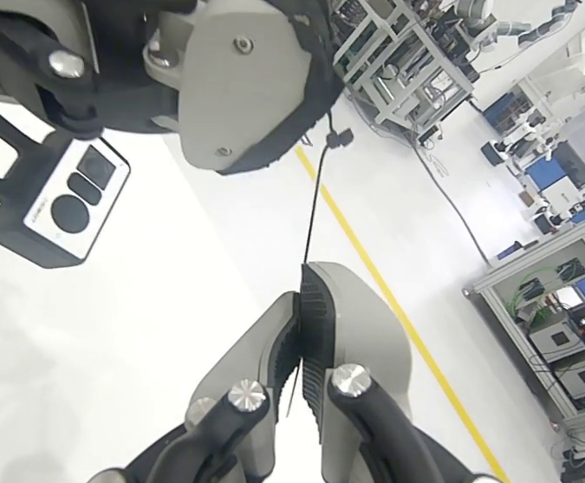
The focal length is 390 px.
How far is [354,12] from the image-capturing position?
151.37 inches

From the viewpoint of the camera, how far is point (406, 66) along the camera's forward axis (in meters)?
3.794

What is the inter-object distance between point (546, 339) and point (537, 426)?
0.608 metres

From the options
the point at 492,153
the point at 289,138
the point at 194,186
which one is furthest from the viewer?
the point at 492,153

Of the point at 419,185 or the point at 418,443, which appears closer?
the point at 418,443

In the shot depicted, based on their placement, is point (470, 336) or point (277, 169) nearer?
point (277, 169)

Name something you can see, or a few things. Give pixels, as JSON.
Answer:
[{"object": "strap", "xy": [313, 206]}]

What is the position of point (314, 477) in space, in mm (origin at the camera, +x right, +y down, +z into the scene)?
(23, 250, 377)

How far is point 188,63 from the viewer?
111 millimetres

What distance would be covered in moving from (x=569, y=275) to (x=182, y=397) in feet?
10.180

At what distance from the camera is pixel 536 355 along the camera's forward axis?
104.89 inches

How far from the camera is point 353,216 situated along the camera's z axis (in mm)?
2425

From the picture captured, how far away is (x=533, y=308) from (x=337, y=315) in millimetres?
3277

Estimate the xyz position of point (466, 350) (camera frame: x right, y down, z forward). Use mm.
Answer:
(1142, 727, 2425)

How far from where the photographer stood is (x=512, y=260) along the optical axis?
9.253 ft

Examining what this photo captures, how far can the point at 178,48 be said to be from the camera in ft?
0.370

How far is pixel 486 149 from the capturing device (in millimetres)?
6050

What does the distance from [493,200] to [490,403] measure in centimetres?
363.5
